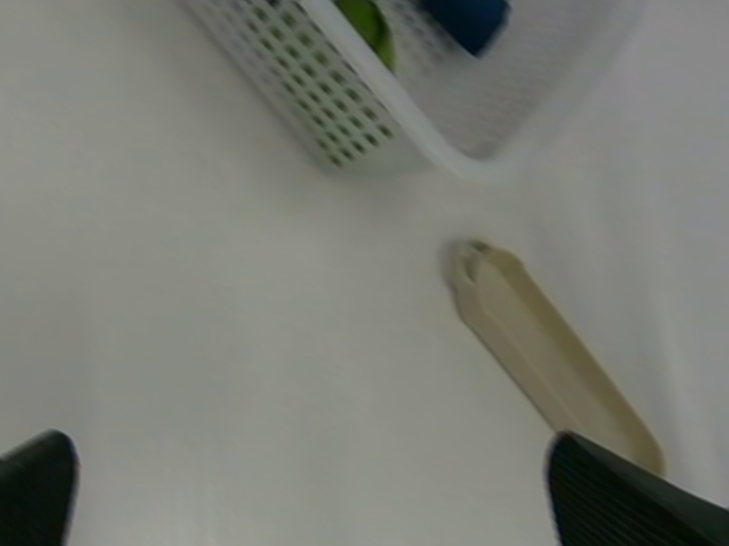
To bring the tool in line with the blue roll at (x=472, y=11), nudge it right.
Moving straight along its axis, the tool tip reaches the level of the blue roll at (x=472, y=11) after 0.383 meters.
